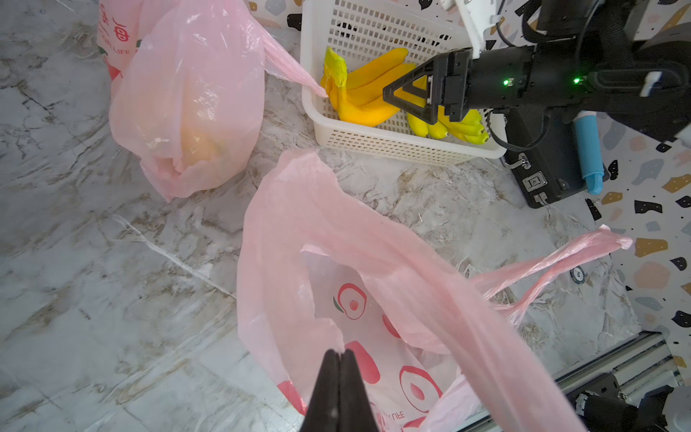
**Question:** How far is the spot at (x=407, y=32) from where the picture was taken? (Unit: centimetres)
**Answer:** 46.6 centimetres.

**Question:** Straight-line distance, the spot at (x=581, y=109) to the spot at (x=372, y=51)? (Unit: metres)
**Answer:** Roughly 0.378 metres in a straight line.

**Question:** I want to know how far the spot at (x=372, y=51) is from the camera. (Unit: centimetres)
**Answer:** The depth is 48.9 centimetres.

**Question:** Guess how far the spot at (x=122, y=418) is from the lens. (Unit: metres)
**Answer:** The camera is 0.265 metres from the spot at (x=122, y=418).

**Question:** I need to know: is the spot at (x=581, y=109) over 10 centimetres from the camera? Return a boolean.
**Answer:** True

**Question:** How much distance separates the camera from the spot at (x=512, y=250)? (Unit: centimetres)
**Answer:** 49.0 centimetres from the camera.

